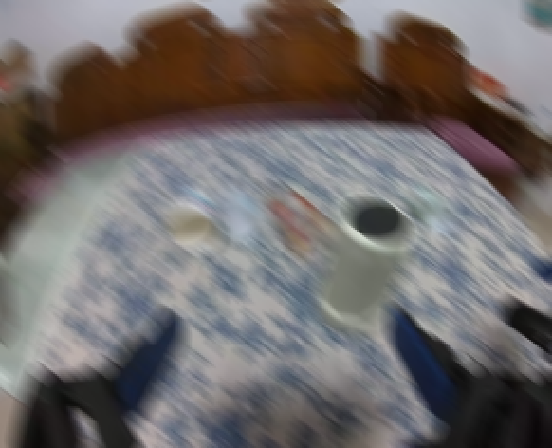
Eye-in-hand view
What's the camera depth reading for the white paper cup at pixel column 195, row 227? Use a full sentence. The distance between the lens and the white paper cup at pixel column 195, row 227 is 14.2 inches.
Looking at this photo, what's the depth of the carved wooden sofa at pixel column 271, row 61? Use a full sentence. The carved wooden sofa at pixel column 271, row 61 sits 46.6 inches from the camera.
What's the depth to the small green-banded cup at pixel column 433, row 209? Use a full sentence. Measured from the camera, the small green-banded cup at pixel column 433, row 209 is 14.1 inches away.
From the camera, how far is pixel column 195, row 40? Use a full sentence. Measured from the camera, pixel column 195, row 40 is 43.3 inches away.
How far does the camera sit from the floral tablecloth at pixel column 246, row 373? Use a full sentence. In camera coordinates, the floral tablecloth at pixel column 246, row 373 has a depth of 9.3 inches.
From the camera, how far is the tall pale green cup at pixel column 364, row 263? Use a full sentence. The distance between the camera and the tall pale green cup at pixel column 364, row 263 comes out to 7.8 inches.
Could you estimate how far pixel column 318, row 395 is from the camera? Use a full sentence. Judging by eye, pixel column 318, row 395 is 8.4 inches from the camera.
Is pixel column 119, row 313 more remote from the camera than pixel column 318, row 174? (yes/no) no
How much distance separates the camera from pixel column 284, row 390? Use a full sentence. Seen from the camera, pixel column 284, row 390 lies at a depth of 8.6 inches.
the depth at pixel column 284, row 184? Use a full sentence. Looking through the camera, pixel column 284, row 184 is about 19.3 inches away.
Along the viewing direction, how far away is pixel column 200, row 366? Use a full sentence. The depth of pixel column 200, row 366 is 9.5 inches.
